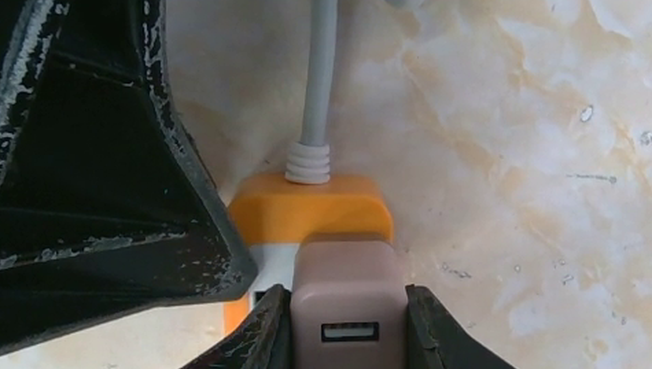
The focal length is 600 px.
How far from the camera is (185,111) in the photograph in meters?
0.192

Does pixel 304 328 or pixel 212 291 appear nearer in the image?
pixel 304 328

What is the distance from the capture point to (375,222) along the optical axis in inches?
6.55

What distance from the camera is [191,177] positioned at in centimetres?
12.2

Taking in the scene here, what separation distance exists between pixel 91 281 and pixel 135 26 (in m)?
0.065

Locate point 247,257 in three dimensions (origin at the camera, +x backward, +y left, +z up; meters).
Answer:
(-0.158, 0.020, -0.019)

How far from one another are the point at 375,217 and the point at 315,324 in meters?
0.049

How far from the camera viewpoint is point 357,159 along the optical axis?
0.195m

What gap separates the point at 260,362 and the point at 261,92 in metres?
0.111

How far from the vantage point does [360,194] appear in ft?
0.548

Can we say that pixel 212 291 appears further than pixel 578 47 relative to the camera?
No

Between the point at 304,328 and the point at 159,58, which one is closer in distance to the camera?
the point at 159,58

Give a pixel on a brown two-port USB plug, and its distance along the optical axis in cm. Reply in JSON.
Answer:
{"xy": [346, 361], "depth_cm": 12.5}

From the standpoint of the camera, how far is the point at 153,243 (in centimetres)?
13.4

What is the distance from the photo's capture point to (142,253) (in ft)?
0.441

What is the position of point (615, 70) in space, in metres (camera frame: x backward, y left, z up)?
(-0.190, -0.096, 0.038)

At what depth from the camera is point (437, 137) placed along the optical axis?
19.4cm

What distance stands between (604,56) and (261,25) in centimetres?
11.1
